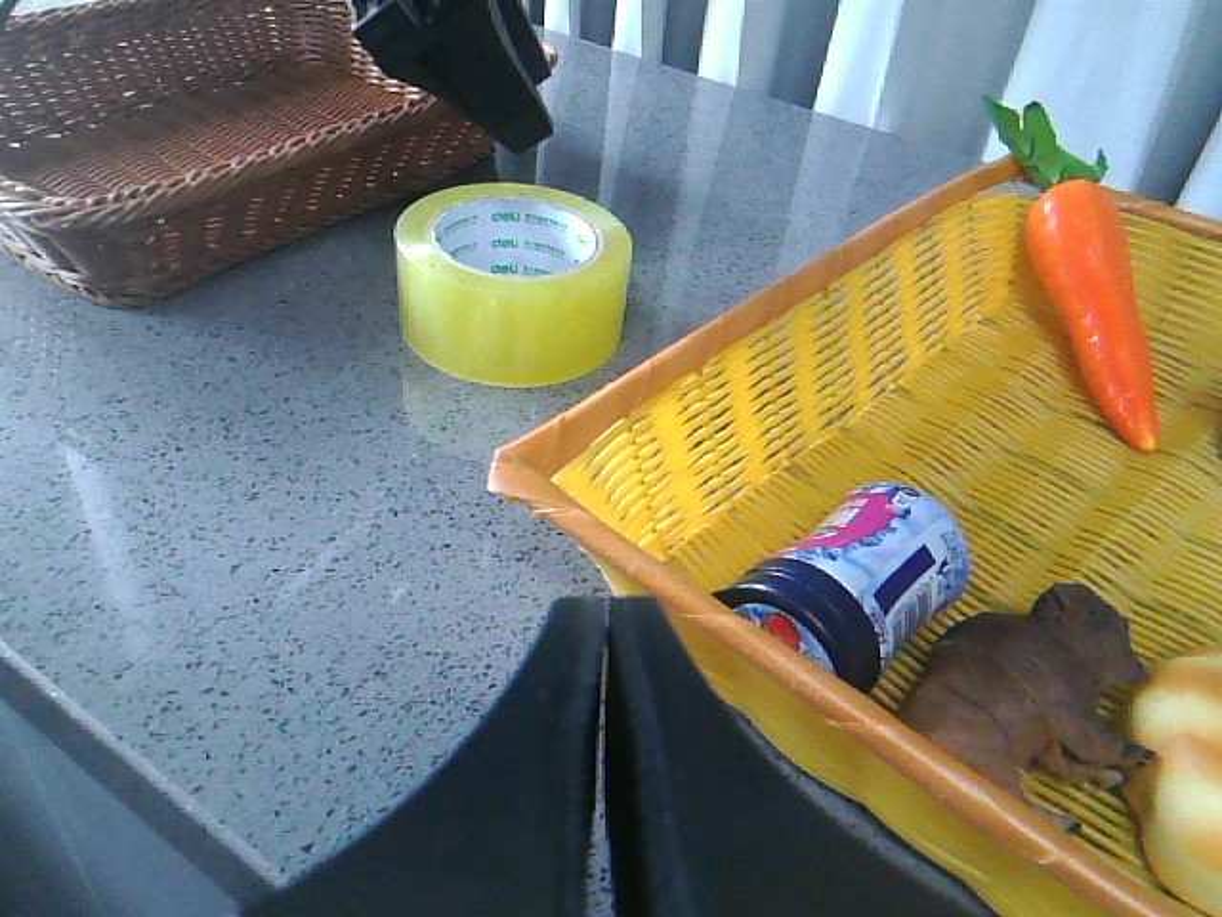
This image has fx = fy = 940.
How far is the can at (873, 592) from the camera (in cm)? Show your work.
Actual size ≈ 4.1 cm
Edge pixels: (812, 534), (914, 632)
Size in the image = √((914 − 812)² + (632 − 534)²) = 141 px
Distance from the camera = focal length × actual size / size in the image = 940 × 4.1 / 141 = 27.3 cm
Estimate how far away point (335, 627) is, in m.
0.316
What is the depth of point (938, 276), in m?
0.455
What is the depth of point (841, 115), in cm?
75.9
